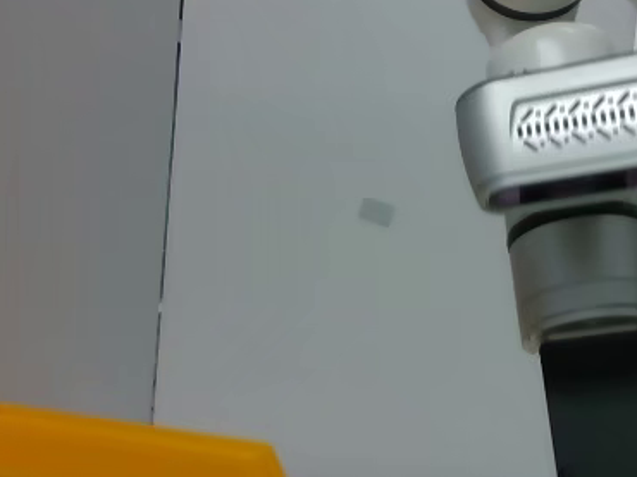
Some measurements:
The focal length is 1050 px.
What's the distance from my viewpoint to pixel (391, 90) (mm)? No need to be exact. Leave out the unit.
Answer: 923
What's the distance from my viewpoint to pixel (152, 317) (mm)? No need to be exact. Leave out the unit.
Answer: 969
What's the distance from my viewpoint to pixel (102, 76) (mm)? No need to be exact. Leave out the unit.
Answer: 859
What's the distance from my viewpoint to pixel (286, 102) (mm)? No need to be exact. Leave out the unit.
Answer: 950
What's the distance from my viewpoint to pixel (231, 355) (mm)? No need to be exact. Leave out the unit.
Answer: 964
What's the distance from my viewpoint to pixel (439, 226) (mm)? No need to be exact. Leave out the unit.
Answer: 911
